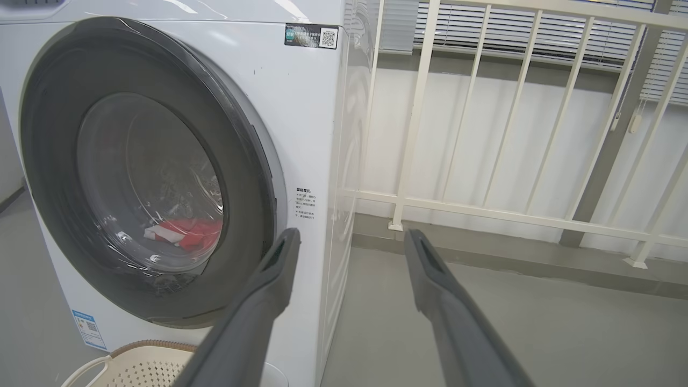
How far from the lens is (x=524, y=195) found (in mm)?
1323

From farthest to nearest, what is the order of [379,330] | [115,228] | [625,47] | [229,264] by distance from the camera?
[625,47] → [379,330] → [115,228] → [229,264]

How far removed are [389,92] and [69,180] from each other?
1.18 m

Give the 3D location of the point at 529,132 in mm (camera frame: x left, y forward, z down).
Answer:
(-887, 1230, -389)

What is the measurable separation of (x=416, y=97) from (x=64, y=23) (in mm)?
1089

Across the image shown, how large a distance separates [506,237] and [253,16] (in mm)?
1526

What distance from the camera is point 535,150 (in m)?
1.25

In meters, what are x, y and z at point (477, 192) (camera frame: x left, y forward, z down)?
(-0.689, 1.350, -0.115)

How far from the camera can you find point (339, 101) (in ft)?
1.14

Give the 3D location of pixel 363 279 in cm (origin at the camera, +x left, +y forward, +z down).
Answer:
(-8.2, 105.1, 25.9)

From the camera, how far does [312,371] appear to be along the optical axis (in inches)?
20.27

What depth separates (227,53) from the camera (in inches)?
13.38

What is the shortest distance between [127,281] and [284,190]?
356 mm

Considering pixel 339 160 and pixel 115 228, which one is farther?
pixel 115 228

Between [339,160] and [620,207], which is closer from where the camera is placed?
[339,160]

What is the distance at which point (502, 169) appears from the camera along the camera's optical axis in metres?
1.30

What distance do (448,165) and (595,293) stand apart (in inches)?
33.04

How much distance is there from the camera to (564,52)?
1.03 meters

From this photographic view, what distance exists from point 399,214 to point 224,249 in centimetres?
105.8

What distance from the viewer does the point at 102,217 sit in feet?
1.60

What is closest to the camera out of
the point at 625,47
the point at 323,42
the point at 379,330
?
the point at 323,42

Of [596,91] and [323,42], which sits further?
[596,91]

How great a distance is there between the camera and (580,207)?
1.29 metres
